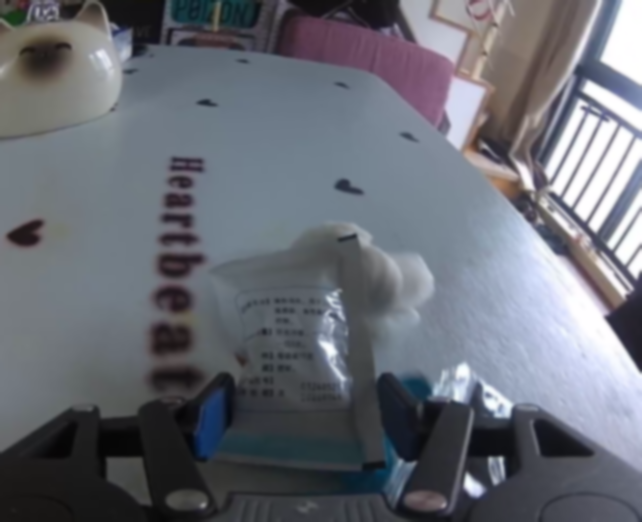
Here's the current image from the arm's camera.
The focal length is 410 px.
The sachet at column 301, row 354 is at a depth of 5.5 inches.
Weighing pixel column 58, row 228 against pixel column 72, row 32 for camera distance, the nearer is pixel column 58, row 228.
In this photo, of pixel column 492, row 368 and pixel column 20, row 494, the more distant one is pixel column 492, row 368.
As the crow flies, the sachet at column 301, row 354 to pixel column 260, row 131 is 12.0 inches.
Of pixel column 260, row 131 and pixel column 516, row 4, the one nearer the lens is pixel column 260, row 131.
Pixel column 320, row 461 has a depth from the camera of 5.0 inches.
